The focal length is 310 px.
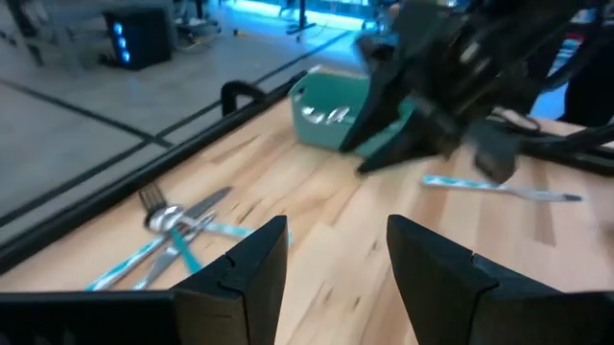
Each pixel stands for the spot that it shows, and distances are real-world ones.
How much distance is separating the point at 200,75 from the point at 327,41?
70.07 inches

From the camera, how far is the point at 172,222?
351 millimetres

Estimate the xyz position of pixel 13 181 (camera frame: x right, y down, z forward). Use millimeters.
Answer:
(-1557, 33, 1618)

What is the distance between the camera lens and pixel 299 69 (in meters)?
3.093

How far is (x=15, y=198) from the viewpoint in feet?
4.974

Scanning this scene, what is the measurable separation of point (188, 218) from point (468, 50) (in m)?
0.319

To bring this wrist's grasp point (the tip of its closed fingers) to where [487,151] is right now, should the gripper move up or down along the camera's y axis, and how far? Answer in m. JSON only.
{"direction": "up", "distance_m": 0.035}

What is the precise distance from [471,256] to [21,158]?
241.2 centimetres

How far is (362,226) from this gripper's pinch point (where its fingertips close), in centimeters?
27.1

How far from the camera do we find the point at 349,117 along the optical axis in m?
0.549

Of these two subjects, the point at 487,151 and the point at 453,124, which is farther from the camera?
the point at 453,124

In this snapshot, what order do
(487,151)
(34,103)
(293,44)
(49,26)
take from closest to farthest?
(487,151) → (34,103) → (49,26) → (293,44)

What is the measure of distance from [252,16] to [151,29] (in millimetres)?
2060

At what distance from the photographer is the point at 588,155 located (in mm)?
492

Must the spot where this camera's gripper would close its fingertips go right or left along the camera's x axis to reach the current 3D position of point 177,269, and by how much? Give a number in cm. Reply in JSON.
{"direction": "left", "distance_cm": 14.3}

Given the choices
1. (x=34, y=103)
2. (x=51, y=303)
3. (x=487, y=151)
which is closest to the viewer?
(x=51, y=303)

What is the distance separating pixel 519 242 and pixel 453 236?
0.077 metres

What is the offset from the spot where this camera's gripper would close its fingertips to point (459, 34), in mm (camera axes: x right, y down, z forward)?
(84, -108, 86)

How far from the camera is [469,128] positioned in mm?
219

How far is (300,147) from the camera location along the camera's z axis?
504 millimetres

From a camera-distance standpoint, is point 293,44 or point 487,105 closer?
point 487,105

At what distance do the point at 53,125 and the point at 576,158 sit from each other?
2697mm

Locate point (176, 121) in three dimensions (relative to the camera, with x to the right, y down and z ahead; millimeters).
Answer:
(-947, -382, 2186)

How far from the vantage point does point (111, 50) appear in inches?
117.38

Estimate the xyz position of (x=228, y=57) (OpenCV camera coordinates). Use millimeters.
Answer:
(-863, -1246, 3287)

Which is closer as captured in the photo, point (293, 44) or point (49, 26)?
point (49, 26)

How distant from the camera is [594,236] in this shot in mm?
376
